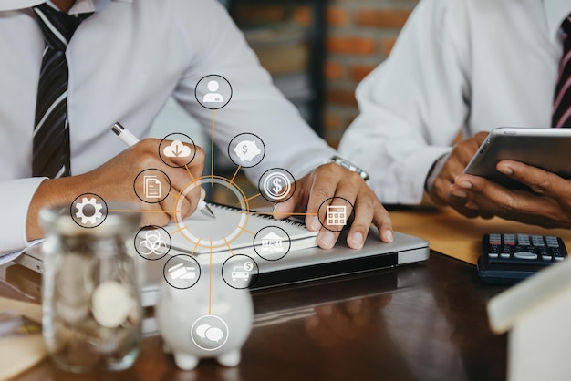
width of the glass jar?
around 76 mm
Would a 100 mm slot accommodate the white piggy bank widthwise?
yes
How long is the glass jar in actual size?
around 127 mm
In the actual world, the white piggy bank at (204,320) is how far from the spiral notebook at (238,232)?
around 253 mm
Distance of the white piggy bank from the lens?
around 838 mm
